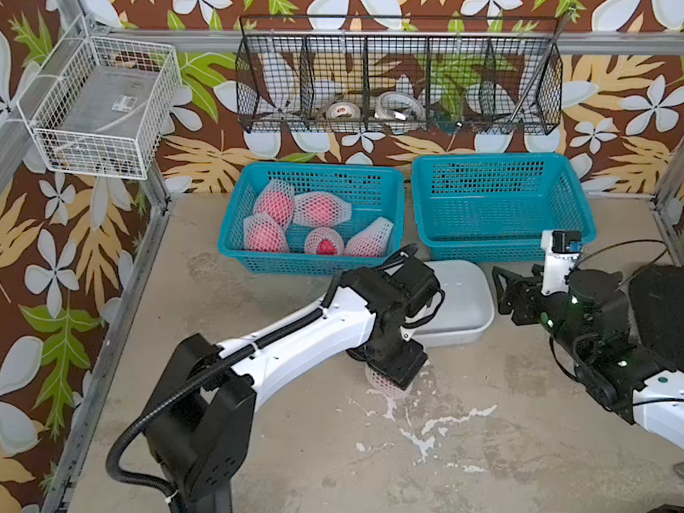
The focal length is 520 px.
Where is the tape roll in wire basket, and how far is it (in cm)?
(339, 109), 98.0 cm
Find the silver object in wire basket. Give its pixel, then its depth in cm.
(399, 104), 100.8 cm
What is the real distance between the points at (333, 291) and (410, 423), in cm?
41.0
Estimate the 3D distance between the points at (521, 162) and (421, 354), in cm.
59.1
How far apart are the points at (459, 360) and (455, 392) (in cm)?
6.3
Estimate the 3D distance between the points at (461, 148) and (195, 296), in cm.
65.1
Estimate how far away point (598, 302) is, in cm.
61.0
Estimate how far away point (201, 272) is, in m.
1.098
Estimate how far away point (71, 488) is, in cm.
84.2
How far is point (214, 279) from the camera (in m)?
1.089
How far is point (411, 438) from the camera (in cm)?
88.0
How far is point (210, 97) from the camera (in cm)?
106.1
